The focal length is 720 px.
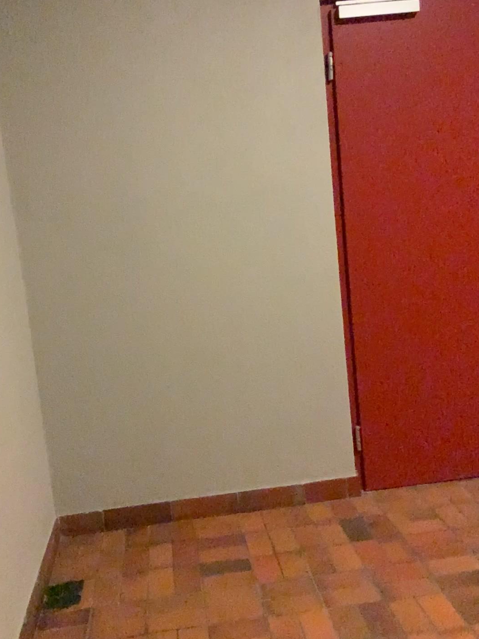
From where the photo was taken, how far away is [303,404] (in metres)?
3.25

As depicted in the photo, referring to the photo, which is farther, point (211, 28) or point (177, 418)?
point (177, 418)

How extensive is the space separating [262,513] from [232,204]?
4.45ft

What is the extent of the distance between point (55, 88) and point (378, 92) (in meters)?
1.36

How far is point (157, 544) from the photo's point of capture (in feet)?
9.90

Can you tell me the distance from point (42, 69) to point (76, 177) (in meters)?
0.46

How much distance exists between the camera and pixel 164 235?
3046 millimetres

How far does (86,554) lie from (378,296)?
1.66 meters

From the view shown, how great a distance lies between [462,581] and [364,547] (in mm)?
406

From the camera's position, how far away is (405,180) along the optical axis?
3163mm

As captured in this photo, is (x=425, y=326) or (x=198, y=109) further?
(x=425, y=326)

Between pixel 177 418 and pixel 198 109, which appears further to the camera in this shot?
pixel 177 418

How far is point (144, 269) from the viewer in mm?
3063

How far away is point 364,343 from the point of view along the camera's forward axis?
10.7 ft

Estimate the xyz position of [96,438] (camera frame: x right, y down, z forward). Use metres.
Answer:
(-0.63, 0.52, 3.16)

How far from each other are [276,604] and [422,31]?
2.36 meters

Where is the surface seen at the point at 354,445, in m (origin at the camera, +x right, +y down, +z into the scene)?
(0.52, 0.57, 3.35)

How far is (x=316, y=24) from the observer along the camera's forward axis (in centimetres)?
297

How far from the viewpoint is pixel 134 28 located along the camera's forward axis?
288 cm

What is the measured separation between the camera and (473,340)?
131 inches

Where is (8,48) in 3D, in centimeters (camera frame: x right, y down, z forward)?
(-94, -110, 284)
